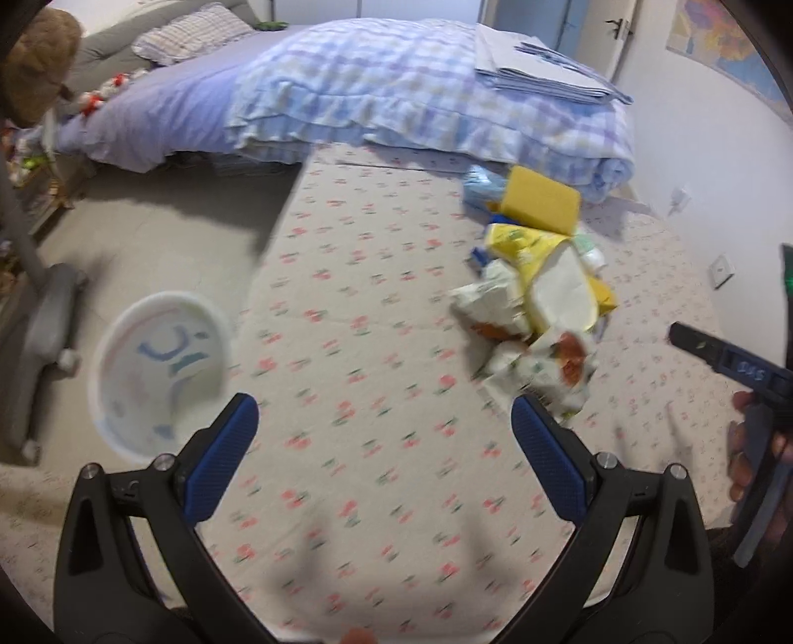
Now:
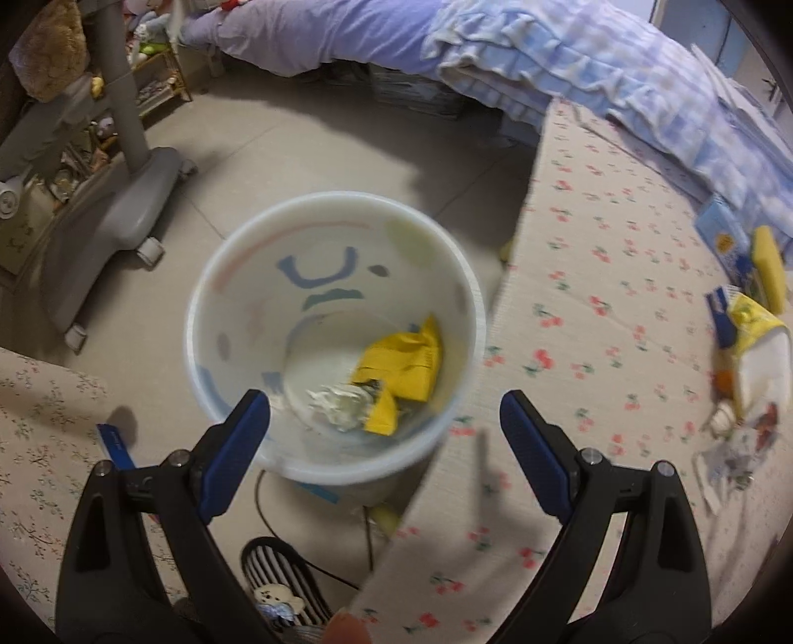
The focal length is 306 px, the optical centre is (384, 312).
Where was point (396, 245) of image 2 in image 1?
[196, 317]
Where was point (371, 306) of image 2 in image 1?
[215, 361]
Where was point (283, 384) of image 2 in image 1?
[174, 432]
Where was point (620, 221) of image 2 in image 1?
[351, 237]
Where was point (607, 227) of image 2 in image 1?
[334, 249]
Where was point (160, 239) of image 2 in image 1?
[74, 348]
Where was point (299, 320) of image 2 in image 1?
[172, 385]
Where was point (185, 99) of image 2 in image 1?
[67, 207]
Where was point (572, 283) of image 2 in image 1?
[291, 307]
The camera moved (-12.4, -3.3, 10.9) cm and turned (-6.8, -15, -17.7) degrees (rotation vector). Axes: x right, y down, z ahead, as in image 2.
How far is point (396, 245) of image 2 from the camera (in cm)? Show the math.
Match in image 1: (196, 317)
Lens distortion: too large to triangulate
Estimated depth ≈ 22.8 cm
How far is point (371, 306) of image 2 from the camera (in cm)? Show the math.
Match in image 1: (215, 361)
Lens distortion: too large to triangulate
Estimated depth ≈ 33.3 cm
